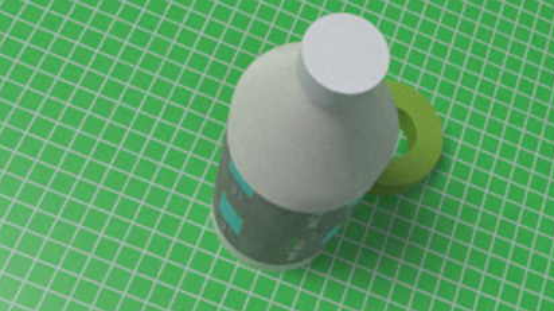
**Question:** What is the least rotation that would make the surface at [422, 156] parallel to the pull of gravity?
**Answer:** Roughly 90 deg

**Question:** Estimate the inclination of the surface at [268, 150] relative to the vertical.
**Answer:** Roughly 30 deg

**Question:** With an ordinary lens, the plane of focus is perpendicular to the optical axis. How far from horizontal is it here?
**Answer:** Roughly 21 deg

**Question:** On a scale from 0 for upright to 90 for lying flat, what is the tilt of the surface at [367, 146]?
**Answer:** Roughly 30 deg

